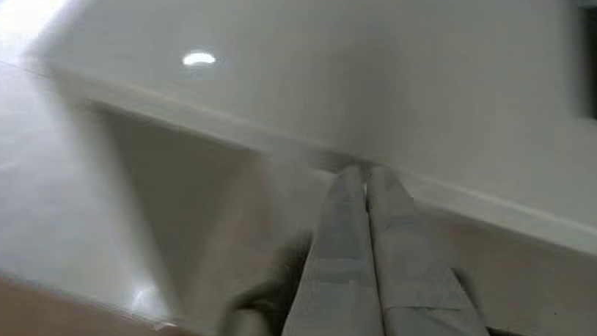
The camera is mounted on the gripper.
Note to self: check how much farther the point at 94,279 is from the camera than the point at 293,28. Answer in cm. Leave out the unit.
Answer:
56.6
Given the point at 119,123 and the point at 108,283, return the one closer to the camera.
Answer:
point at 119,123
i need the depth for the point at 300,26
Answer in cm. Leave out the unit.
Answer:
52.1
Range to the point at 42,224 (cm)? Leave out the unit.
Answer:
113.4
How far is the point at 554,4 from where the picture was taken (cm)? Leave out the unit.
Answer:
59.6
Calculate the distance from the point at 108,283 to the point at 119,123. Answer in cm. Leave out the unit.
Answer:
68.7
